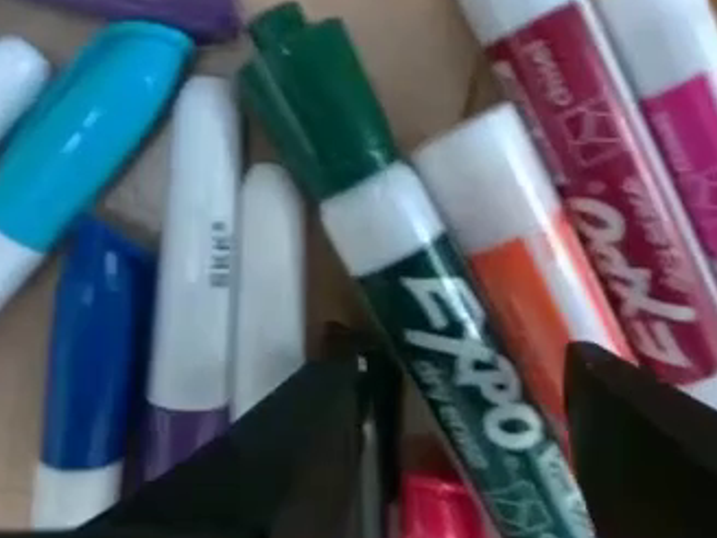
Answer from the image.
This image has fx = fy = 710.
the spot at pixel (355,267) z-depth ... 4.1 in
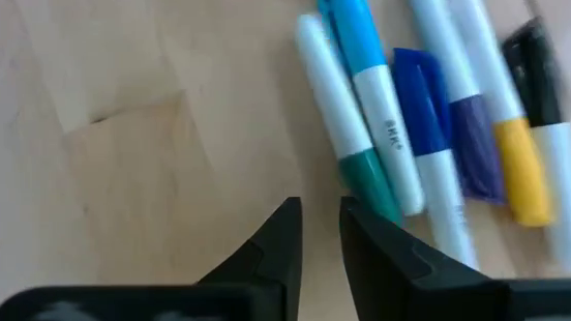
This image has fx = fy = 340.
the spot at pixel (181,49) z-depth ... 4.7 in
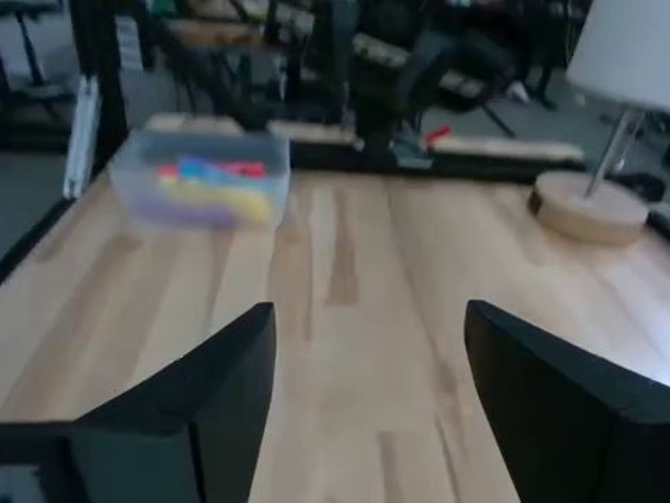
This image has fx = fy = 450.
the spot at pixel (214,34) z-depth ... 58.7 in
